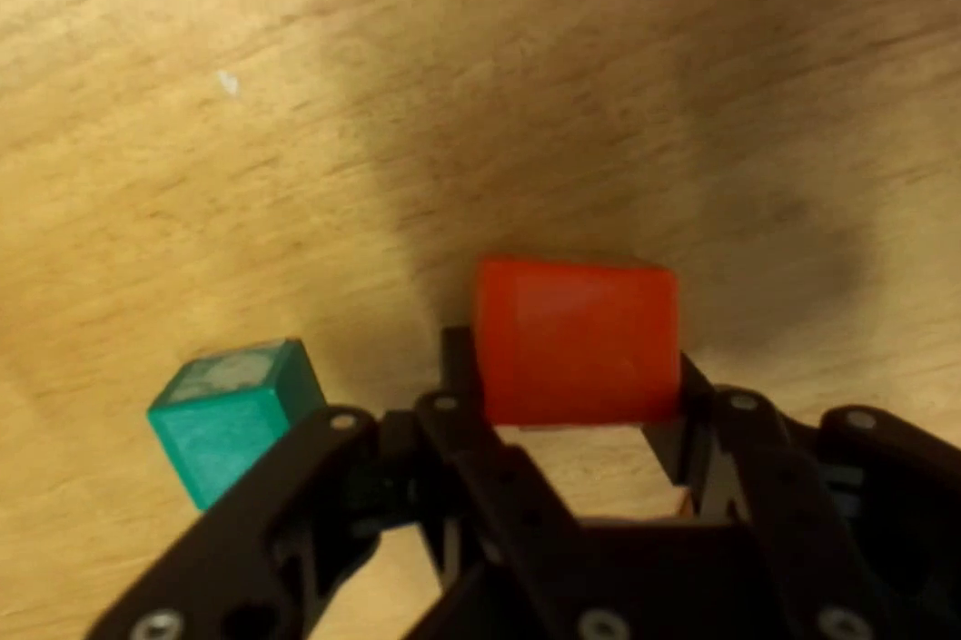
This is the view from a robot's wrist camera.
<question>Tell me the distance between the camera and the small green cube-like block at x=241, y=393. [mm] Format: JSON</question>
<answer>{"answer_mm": 155}</answer>
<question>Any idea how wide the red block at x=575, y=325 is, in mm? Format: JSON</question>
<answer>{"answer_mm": 41}</answer>
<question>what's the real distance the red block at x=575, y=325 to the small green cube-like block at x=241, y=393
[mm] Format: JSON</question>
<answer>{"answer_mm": 78}</answer>
